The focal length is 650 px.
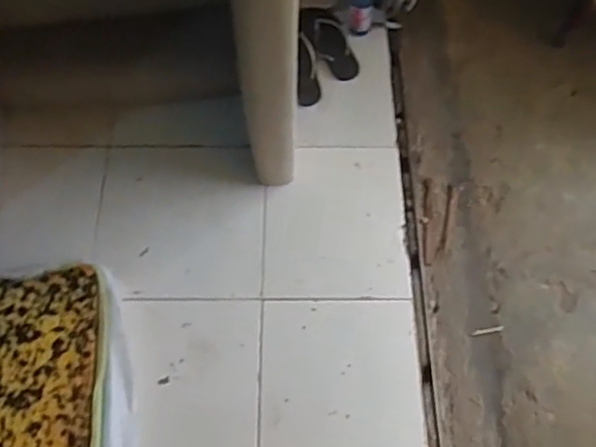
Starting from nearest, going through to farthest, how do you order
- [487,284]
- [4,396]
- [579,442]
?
[4,396]
[579,442]
[487,284]

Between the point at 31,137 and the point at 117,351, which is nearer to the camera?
the point at 117,351

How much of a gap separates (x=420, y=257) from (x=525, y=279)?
0.240 meters

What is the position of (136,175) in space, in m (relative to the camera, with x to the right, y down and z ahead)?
(-0.383, -0.115, 1.555)

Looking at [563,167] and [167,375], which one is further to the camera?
[563,167]

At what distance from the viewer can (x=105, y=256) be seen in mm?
1516

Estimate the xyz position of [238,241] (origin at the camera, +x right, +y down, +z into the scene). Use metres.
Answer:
(-0.139, 0.041, 1.529)

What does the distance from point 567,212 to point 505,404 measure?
1.638ft

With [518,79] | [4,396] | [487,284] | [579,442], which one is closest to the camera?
[4,396]

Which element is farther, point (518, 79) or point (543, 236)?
point (518, 79)

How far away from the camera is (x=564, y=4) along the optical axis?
1.696 m

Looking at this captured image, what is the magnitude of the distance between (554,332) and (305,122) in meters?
0.765

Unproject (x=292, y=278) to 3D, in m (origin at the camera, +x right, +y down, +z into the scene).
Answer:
(-0.012, 0.126, 1.495)

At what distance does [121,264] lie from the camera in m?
1.515

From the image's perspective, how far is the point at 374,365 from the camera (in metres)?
1.393

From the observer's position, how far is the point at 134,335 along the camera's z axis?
4.682 ft

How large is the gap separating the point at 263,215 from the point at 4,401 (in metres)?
0.651

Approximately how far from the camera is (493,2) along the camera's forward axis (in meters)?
2.130

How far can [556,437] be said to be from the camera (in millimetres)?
1387

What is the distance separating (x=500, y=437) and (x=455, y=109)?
2.653ft

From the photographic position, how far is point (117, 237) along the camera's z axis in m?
1.529

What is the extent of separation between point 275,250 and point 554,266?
663mm

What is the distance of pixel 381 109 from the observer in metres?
1.646
